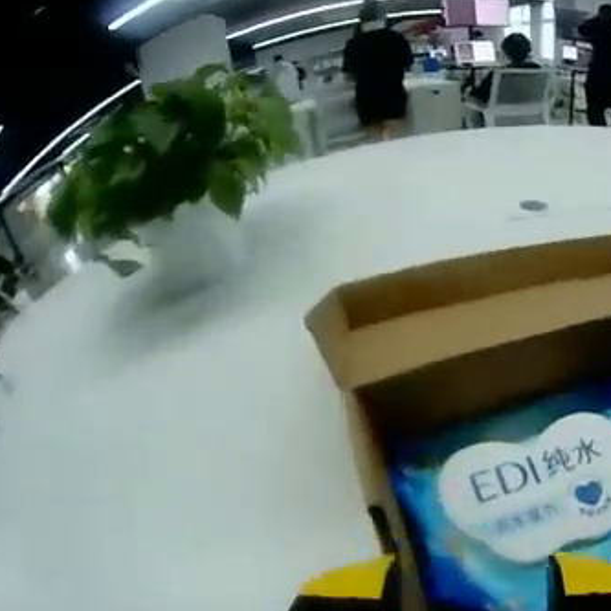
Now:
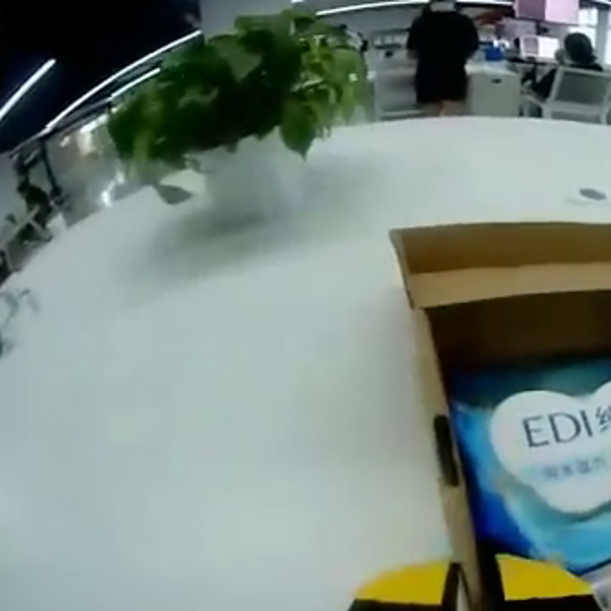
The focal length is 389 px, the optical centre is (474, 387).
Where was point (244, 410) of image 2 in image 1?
[215, 488]
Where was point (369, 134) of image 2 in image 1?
[305, 174]
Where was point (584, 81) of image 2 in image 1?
[523, 80]
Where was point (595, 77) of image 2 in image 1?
[533, 75]
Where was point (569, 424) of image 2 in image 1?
[516, 473]
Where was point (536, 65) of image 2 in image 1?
[474, 69]
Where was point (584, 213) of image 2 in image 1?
[523, 232]
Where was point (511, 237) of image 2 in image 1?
[447, 275]
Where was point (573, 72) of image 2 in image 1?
[510, 73]
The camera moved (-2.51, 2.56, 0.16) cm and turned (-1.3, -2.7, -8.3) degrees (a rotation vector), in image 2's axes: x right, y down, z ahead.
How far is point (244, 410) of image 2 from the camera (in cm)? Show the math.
Same point in image 1: (215, 488)
Lens distortion: too large to triangulate
Depth by eye ≈ 24.4 cm
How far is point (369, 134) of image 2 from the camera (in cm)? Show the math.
Same point in image 1: (305, 174)
Lens distortion: too large to triangulate
Depth by eye ≈ 72.3 cm
